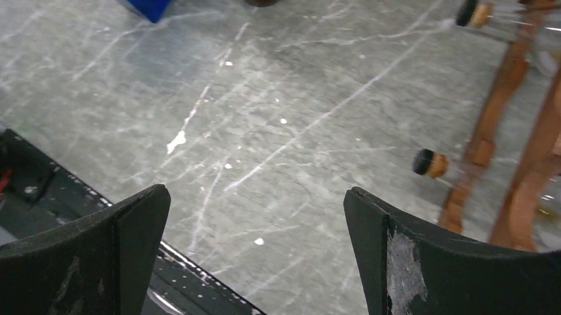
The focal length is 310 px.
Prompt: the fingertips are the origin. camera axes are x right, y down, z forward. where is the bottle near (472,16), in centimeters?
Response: 22.3, -16.6, 17.2

